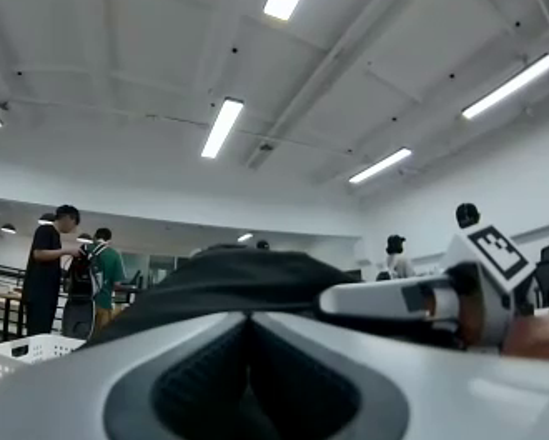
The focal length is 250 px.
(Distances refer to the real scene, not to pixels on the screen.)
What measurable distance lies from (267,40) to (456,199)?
158.16 inches

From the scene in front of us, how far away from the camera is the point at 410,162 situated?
444.2 cm

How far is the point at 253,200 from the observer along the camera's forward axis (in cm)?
461.3

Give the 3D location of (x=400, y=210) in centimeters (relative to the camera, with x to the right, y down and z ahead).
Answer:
(257.1, -14.7, 496.5)

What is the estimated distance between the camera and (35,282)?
5.523 ft

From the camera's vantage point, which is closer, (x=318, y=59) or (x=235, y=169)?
(x=318, y=59)

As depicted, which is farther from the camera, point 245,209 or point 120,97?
point 245,209

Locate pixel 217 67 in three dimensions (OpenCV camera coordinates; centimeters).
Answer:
(-66.1, -183.8, 262.4)

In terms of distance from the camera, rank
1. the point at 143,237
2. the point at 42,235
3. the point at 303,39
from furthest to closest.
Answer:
the point at 143,237, the point at 303,39, the point at 42,235

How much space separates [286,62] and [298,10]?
710mm

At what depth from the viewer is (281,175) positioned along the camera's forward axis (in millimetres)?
5026

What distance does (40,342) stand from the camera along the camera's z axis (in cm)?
44.9

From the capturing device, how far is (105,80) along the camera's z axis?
2623mm

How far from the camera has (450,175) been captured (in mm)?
4104

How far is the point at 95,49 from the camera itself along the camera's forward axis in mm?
2136

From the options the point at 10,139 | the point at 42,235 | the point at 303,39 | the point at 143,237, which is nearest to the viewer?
the point at 42,235

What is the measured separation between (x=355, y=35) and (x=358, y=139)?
1.973m

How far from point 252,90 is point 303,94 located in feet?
2.290

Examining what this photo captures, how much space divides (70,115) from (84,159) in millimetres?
787

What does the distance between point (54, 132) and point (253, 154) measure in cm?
359.5

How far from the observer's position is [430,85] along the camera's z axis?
2834 millimetres

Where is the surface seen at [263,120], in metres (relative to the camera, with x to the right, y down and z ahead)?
(-0.146, -1.538, 3.697)

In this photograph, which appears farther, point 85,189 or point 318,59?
point 85,189
